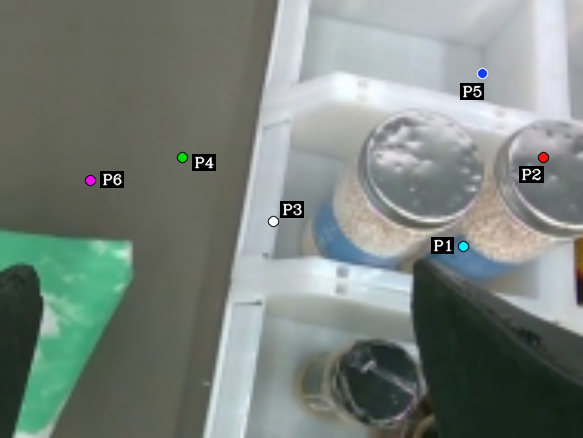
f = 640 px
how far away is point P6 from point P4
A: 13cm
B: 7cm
B
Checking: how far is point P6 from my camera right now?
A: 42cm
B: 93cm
A
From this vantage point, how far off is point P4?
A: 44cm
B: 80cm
A
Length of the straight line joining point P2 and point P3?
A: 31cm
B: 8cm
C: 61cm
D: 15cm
D
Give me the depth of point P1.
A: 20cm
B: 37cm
B
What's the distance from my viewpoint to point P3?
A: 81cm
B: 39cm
B
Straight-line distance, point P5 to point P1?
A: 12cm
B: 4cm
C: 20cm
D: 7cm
C
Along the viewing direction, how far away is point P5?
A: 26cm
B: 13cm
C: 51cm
C
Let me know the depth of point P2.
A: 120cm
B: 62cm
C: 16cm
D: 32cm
D
